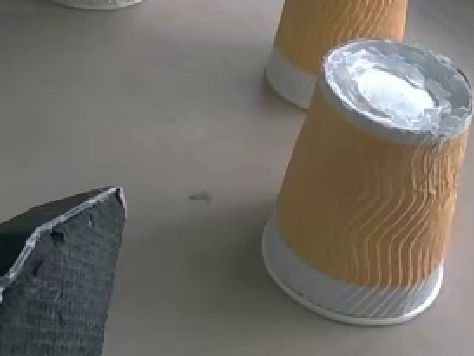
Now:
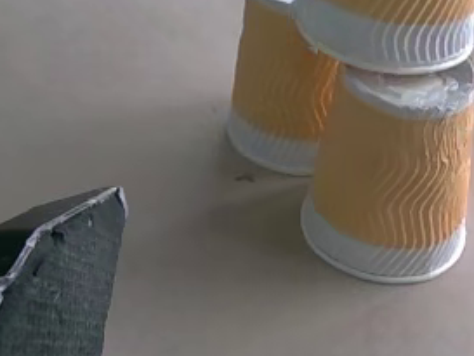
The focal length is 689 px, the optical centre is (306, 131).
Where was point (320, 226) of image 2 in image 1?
[285, 256]
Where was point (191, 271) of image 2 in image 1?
[136, 300]
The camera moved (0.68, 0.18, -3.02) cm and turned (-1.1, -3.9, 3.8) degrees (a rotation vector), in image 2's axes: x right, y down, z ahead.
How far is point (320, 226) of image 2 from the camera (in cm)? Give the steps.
Match in image 1: (285, 256)
Lens distortion: small
Corrected for the turn = (285, 256) rotated by (1.1, 3.9, -3.8) degrees = (340, 242)
Parallax in x = 340 - 320 = 20 px
Pixels from centre = 340 - 306 = 34 px
Depth = (focal length × move right - pixels from centre × move ahead) / parallax = (689 × 0.68 - 34 × (-3.02)) / 20 = (468.52 - (-102.68)) / 20 = 571.2 / 20 = 28.6 cm
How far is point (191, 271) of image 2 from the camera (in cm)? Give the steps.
Match in image 1: (136, 300)
Lens distortion: small
Corrected for the turn = (136, 300) rotated by (1.1, 3.9, -3.8) degrees = (196, 293)
Parallax in y = 293 - 271 = 22 px
Pixels from centre = 293 - 131 = 162 px
Depth = (focal length × move down - pixels from centre × move ahead) / parallax = (689 × 0.18 - 162 × (-3.02)) / 22 = (124.02 - (-489.24)) / 22 = 613.26 / 22 = 27.9 cm
